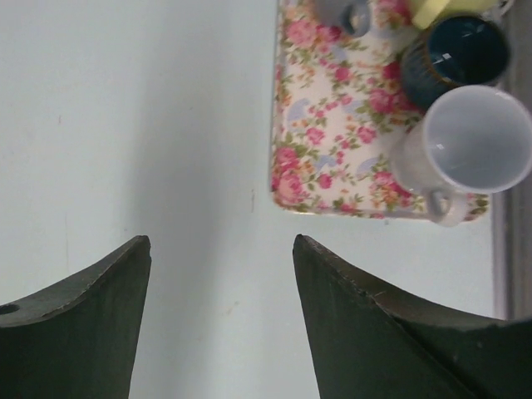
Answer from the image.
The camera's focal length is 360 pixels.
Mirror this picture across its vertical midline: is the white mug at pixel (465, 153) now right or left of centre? left
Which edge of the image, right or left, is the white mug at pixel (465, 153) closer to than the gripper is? right
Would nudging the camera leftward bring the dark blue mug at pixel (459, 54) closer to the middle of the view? no
